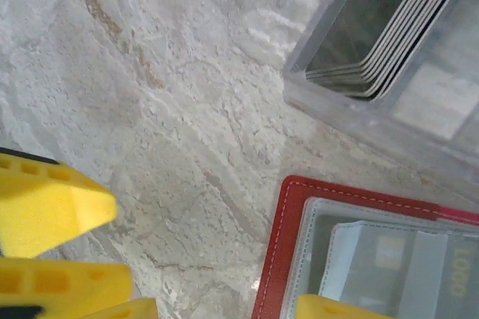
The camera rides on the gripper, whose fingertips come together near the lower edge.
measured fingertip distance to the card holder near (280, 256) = 5.3 cm
